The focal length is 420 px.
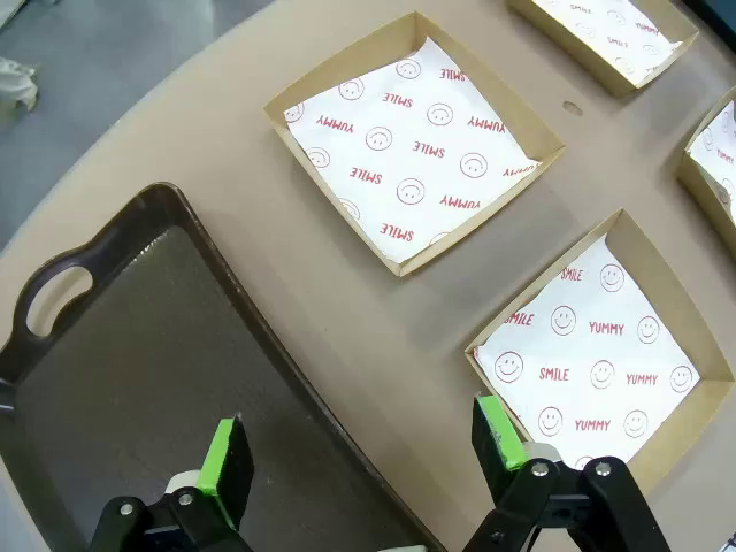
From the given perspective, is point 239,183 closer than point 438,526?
No

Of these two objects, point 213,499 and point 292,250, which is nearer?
point 213,499

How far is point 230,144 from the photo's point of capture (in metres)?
0.277

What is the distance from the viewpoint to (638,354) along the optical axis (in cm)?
22.6

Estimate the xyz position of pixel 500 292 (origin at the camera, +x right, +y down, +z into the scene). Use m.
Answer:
(0.081, 0.007, 0.241)

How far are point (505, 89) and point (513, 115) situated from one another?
1.9cm

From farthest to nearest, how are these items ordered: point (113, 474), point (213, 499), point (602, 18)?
point (602, 18)
point (113, 474)
point (213, 499)

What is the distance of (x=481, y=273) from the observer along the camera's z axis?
0.802ft

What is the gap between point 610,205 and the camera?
0.243 metres

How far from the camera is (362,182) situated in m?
0.260

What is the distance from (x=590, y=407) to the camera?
22.3cm

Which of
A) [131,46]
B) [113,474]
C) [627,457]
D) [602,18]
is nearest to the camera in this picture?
[627,457]

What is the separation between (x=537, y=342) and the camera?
0.231 m

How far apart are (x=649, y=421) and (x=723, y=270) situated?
0.418ft

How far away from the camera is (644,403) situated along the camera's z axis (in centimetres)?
22.0

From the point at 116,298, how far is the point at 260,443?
0.485 feet

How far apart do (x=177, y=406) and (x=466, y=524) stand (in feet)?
0.651

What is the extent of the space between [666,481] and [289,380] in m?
0.265

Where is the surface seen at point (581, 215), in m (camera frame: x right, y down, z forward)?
(0.139, -0.043, 0.244)

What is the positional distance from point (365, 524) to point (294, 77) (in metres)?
0.310

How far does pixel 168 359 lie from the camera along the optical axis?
0.251 metres

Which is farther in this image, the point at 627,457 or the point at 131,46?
the point at 131,46

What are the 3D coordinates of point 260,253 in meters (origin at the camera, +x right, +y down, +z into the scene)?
(-0.068, -0.018, 0.260)
